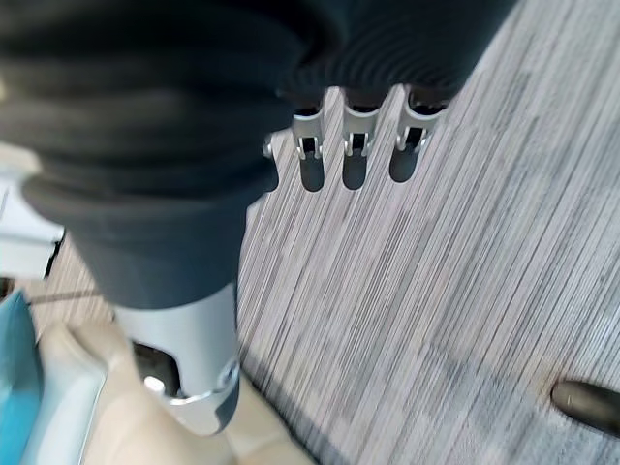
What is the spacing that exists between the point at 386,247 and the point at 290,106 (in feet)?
2.17

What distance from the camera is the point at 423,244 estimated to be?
64.0 centimetres

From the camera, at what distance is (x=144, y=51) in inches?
1.66

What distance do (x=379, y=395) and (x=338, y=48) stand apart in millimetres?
720

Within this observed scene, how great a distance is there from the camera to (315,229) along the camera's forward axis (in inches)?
32.66

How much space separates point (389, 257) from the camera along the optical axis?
68.4 centimetres

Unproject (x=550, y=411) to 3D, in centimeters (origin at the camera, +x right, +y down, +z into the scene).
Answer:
(40.2, 26.3, 48.1)

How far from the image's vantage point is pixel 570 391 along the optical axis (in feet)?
1.53

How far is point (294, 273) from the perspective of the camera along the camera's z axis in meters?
0.86

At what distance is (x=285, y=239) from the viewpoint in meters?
0.89

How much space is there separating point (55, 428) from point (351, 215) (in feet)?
2.87

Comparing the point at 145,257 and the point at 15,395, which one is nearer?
the point at 145,257

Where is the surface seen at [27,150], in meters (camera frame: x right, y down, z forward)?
(-0.043, -0.015, 0.048)

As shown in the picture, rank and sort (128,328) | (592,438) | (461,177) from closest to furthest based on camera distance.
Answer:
1. (128,328)
2. (592,438)
3. (461,177)

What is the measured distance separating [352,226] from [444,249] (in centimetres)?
22.0

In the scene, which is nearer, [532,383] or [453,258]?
[532,383]

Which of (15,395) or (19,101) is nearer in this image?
(19,101)

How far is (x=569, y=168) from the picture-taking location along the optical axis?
50.6cm

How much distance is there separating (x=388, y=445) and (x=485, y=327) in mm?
314

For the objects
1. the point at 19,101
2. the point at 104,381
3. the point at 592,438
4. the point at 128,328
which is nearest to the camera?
the point at 19,101

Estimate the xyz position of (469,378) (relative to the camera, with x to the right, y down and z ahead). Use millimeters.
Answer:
(314, 241, 558)

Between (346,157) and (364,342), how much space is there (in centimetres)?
61.2

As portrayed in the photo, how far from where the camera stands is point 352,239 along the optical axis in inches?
29.57
